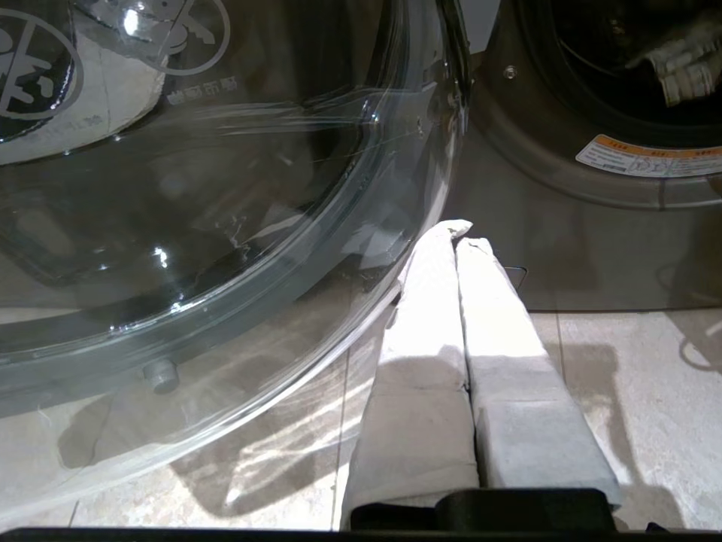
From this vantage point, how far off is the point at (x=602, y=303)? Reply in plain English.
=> The point at (x=602, y=303) has a depth from the camera of 73.4cm.
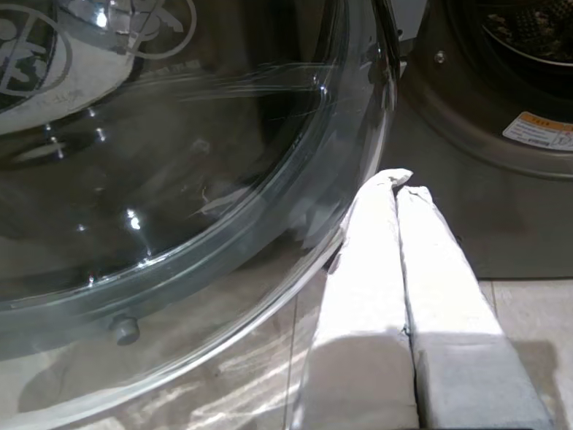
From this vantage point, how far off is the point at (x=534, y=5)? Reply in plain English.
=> The point at (x=534, y=5) has a depth from the camera of 84.0cm.
